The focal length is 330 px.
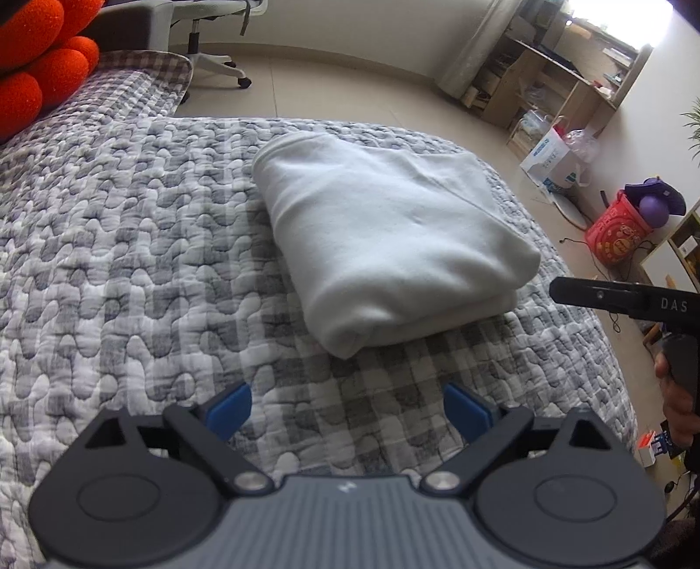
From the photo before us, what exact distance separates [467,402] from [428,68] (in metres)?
2.576

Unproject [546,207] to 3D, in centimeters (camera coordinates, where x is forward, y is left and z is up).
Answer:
(141.2, -104.1, 52.5)

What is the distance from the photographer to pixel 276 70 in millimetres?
1478

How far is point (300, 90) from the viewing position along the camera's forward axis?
1.362 m

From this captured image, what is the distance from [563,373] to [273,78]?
5.961 ft

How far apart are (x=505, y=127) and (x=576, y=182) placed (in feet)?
2.963

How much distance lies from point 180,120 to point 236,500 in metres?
0.385

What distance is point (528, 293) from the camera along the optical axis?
278mm

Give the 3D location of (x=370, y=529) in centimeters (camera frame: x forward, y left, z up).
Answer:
(4.8, -0.4, -3.9)

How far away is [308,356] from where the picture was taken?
190mm

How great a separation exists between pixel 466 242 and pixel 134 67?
2.358 ft

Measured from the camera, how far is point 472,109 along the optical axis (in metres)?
1.983

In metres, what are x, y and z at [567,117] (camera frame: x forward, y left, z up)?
(1.324, -1.276, 1.102)

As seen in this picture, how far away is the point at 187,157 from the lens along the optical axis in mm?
258

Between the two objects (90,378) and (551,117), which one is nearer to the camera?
(90,378)

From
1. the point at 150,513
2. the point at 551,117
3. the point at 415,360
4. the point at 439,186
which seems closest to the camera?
the point at 150,513

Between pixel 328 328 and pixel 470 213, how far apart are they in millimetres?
137

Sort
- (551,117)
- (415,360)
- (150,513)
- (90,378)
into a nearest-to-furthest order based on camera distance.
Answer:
(150,513), (90,378), (415,360), (551,117)

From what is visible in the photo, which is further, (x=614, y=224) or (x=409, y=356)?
(x=614, y=224)

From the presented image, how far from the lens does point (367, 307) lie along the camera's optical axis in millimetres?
163

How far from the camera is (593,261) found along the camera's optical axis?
4.207ft

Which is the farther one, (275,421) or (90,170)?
(90,170)

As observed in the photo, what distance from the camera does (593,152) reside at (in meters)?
1.261
